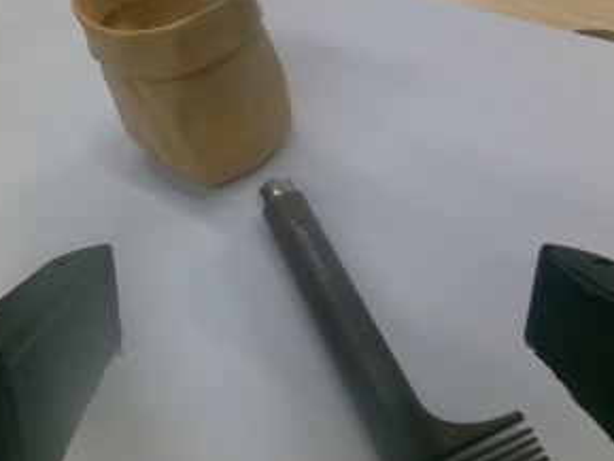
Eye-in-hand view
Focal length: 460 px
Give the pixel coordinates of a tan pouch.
[185, 79]
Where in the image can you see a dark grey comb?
[364, 351]
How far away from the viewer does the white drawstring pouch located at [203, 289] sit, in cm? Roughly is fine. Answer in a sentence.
There isn't a white drawstring pouch in this view.
